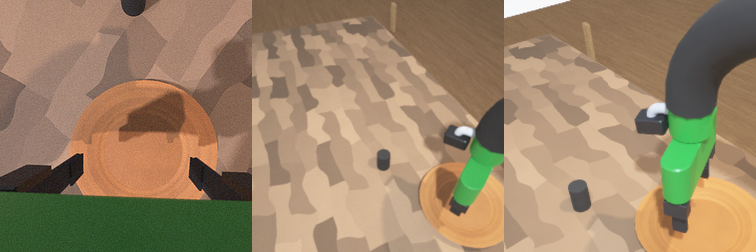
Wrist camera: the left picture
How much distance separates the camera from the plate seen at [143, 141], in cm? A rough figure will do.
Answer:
~18 centimetres
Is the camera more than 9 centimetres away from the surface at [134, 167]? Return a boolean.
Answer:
true
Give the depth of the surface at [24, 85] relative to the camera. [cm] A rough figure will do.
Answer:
~19 centimetres
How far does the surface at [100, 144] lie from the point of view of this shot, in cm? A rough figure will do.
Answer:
~19 centimetres
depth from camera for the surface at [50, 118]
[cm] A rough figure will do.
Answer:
~19 centimetres
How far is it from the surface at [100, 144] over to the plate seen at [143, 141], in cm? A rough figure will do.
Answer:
~6 centimetres
